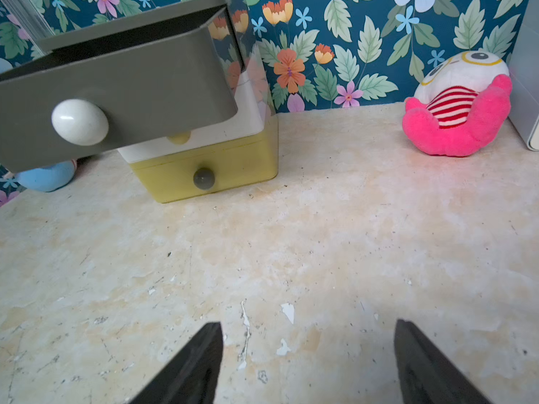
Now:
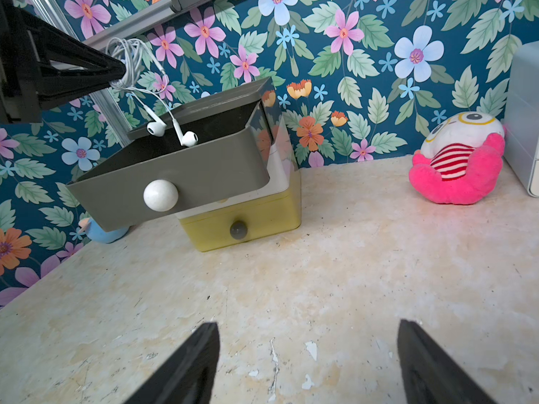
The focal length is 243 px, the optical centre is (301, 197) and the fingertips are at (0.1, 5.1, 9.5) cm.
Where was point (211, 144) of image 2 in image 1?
[150, 47]
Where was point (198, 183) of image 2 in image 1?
[136, 109]
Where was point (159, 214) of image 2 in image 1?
[84, 149]
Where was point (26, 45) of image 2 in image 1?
out of view
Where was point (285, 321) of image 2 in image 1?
[259, 281]
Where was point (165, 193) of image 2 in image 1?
[85, 119]
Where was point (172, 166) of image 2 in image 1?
[95, 80]
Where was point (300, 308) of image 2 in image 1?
[276, 266]
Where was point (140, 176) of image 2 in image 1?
[45, 92]
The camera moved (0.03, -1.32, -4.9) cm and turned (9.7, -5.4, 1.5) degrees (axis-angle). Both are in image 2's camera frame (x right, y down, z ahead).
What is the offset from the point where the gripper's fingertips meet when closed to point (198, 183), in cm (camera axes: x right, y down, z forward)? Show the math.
In image 1: (136, 109)
Lens distortion: small
Corrected for the turn = (136, 109) rotated by (-9.7, 5.4, -1.5) degrees = (172, 160)
Parallax in x = 172 − 198 = -26 px
Pixels from centre = 172 − 301 = -129 px
Depth = (focal length × move right − pixels from centre × move ahead) / parallax = (243 × 0.03 − (-129) × (-4.9)) / (-26) = (7.29 − 632.1) / (-26) = -624.81 / (-26) = 24.0 cm
Right of the camera ≈ -10.3 cm
Down from the camera ≈ -1.2 cm
From the fingertips = (right, down, depth) − fingertips = (-10.3, -1.2, 24.0) − (0.1, 5.1, 9.5) = (-10.4, -6.3, 14.5) cm
Between the fingers? no
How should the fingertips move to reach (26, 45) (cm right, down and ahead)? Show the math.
In image 1: out of view, so can't triangulate
Depth ≈ 17.5 cm
Right of the camera ≈ -19.9 cm
Down from the camera ≈ -10.2 cm
From the fingertips = (right, down, depth) − fingertips = (-19.9, -10.2, 17.5) − (0.1, 5.1, 9.5) = (-20.0, -15.3, 8.0) cm
Between the fingers? no
